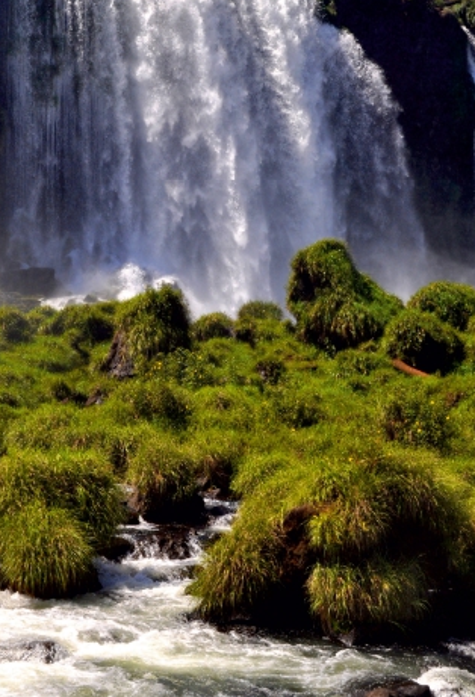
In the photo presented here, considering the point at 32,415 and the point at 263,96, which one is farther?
the point at 263,96

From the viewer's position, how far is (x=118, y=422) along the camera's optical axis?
25039mm

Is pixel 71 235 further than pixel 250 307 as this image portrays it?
Yes

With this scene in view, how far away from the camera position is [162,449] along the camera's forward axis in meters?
21.0

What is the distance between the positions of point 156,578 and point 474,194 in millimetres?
46122

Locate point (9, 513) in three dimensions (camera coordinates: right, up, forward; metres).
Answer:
(-3.20, -2.31, 17.67)

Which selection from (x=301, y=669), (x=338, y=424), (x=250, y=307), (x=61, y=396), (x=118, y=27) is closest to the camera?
(x=301, y=669)

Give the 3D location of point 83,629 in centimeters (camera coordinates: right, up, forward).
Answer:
(-188, -343, 1546)

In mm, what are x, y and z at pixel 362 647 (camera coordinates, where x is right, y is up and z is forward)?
(1495, -3583, 15211)

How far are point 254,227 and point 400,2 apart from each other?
1541cm

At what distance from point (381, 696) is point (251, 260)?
4072 cm

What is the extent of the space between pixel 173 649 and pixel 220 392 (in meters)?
12.5

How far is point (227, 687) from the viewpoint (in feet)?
45.5

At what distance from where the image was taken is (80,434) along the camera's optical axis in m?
22.8

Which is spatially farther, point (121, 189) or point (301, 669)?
point (121, 189)

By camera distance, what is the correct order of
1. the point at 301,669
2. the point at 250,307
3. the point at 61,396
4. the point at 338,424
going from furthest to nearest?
the point at 250,307 → the point at 61,396 → the point at 338,424 → the point at 301,669

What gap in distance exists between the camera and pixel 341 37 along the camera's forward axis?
57289mm

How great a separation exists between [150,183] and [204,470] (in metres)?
31.5

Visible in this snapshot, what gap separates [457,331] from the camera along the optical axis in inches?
1246

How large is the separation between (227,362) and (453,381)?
6.21m

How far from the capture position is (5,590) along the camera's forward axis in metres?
16.8

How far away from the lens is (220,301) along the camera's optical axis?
50.8m

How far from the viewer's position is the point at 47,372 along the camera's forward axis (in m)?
32.3
